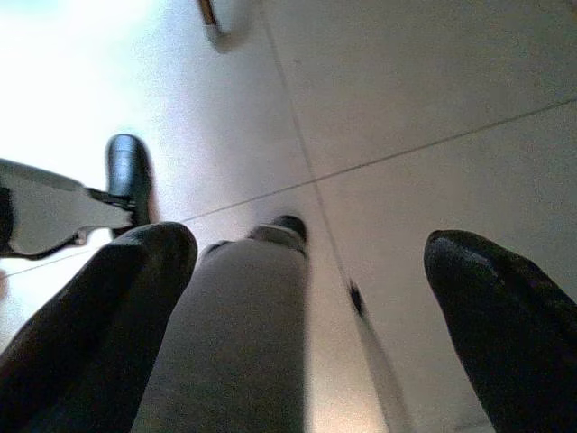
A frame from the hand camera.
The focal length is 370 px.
I need to know: is point 299,50 over 0.4 m from the camera? Yes or no?
Yes.
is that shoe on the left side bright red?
no, it's black
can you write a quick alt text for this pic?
a blurry downward view of a tiled floor with a dark shoe and two dark gripper fingers at the edges.
Estimate, in the real 3D scene, the distance from the pale tiled floor at pixel 432,107 to point 137,33.
About 0.477 m.
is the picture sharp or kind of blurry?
kind of blurry and grainy
What's the z-distance of the pale tiled floor at pixel 432,107 from the camera?
About 0.567 m.
